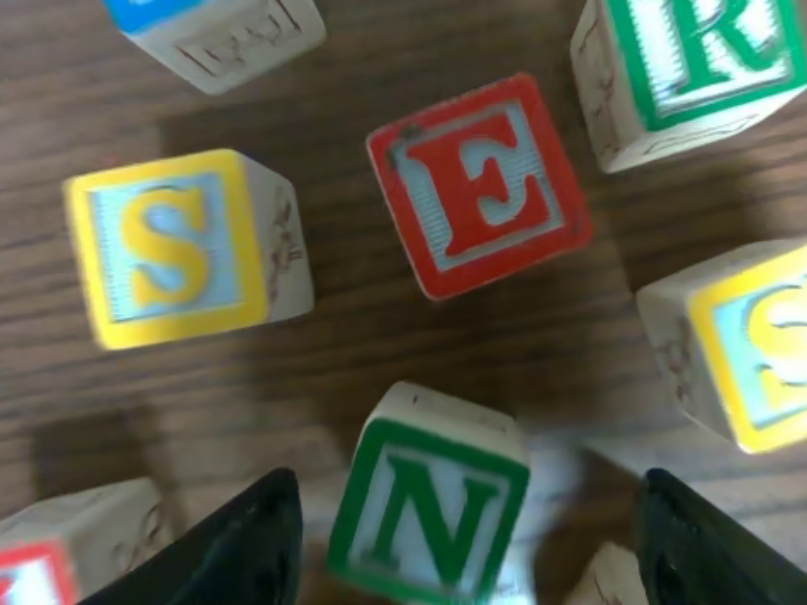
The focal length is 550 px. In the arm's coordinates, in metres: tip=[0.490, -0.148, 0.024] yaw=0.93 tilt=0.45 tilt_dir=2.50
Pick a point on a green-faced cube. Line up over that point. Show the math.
Green-faced cube: at (442, 464)
Going straight down, the gripper lands at: (457, 501)
Offset right in the image ≈ -0.002 m
Offset up in the image ≈ 0.007 m
Image right, in the arm's axes = (cos(yaw), sin(yaw)) = (cos(0.93), sin(0.93)) = (0.598, 0.802)
Image up, in the arm's axes = (-sin(yaw), cos(yaw)) = (-0.802, 0.598)
Move = offset right × image right + offset up × image up = -0.002 × (0.598, 0.802) + 0.007 × (-0.802, 0.598) = (-0.007, 0.003) m
New position = tip + move = (0.490, -0.148) + (-0.007, 0.003) = (0.483, -0.145) m
Distance to move = √((-0.007)² + 0.003²) = 0.008 m
Lined up before moving (within 0.02 m)? 0.008 < 0.02, so yes
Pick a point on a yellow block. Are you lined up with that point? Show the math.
Yellow block: at (162, 214)
Going straight down, the gripper lands at: (457, 501)
Offset right in the image ≈ -0.049 m
Offset up in the image ≈ 0.048 m
Image right, in the arm's axes = (cos(yaw), sin(yaw)) = (cos(0.93), sin(0.93)) = (0.598, 0.802)
Image up, in the arm's axes = (-sin(yaw), cos(yaw)) = (-0.802, 0.598)
Move = offset right × image right + offset up × image up = -0.049 × (0.598, 0.802) + 0.048 × (-0.802, 0.598) = (-0.068, -0.011) m
New position = tip + move = (0.490, -0.148) + (-0.068, -0.011) = (0.422, -0.159) m
Distance to move = √((-0.068)² + (-0.011)²) = 0.069 m
Lined up (within 0.02 m)? 0.069 ≥ 0.02, so no
